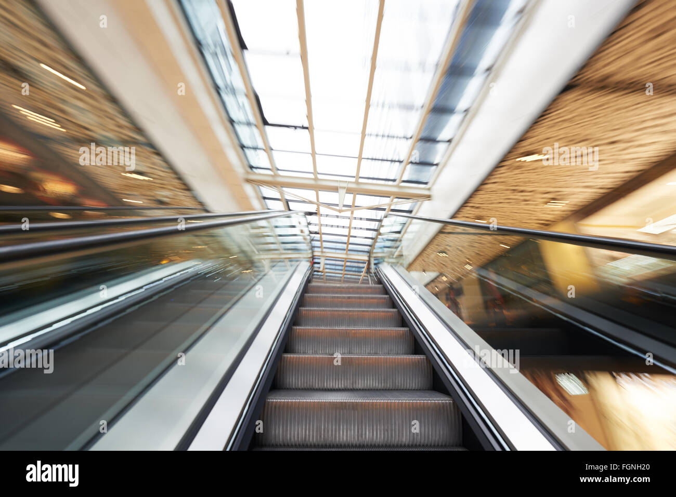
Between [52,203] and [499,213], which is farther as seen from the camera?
[499,213]

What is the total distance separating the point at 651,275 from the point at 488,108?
569 centimetres

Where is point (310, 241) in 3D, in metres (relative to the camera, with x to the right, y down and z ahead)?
(-0.65, -0.16, 6.95)

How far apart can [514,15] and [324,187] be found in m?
6.46

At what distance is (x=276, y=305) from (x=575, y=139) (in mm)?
5033

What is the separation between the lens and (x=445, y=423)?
1869mm

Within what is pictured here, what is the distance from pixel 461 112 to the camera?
682cm

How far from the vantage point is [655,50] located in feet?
10.1

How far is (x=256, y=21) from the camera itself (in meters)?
5.30

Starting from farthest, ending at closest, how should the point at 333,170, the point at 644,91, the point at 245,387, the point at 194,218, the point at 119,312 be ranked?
1. the point at 333,170
2. the point at 644,91
3. the point at 194,218
4. the point at 245,387
5. the point at 119,312

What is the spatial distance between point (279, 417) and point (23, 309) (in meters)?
1.39

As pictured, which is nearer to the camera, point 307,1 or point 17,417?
point 17,417

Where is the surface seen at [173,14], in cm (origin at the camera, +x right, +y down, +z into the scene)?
(-292, -416, 525)

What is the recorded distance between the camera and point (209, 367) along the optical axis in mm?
1629

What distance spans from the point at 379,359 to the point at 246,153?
8.54 metres

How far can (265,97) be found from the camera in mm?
7008

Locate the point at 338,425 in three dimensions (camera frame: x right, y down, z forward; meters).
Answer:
(0.00, 1.11, 1.85)

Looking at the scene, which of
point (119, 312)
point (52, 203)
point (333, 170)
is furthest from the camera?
point (333, 170)

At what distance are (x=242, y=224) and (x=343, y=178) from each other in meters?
7.63

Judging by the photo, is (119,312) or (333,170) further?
(333,170)

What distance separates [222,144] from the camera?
26.3ft

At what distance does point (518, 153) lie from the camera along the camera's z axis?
5316 mm

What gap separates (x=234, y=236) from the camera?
9.17 feet
